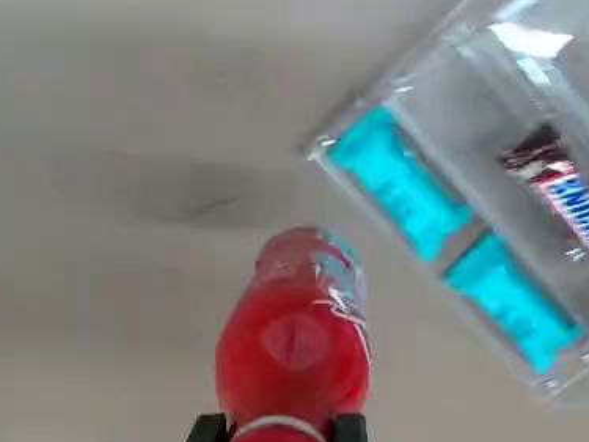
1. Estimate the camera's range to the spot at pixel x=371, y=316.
21.4 in
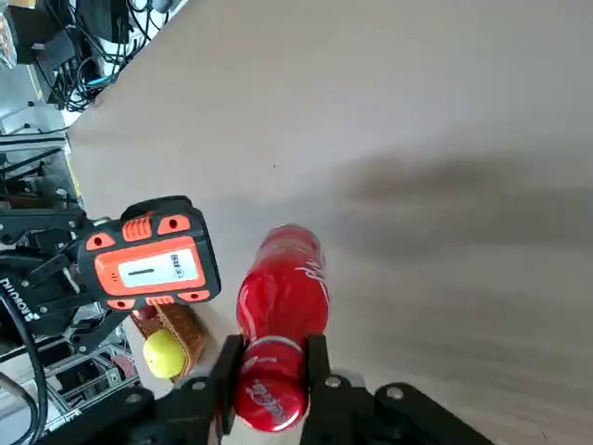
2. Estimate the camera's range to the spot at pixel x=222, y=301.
29.2 in
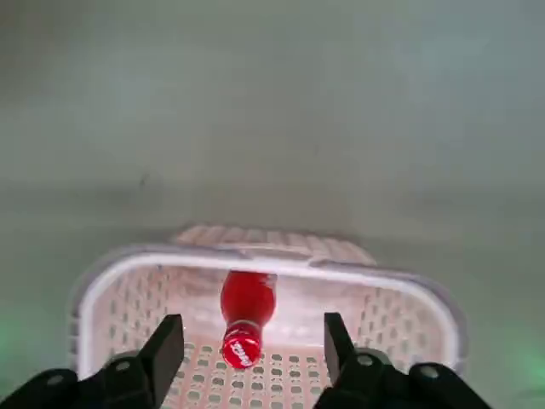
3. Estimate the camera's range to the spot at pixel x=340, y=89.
14.4 in
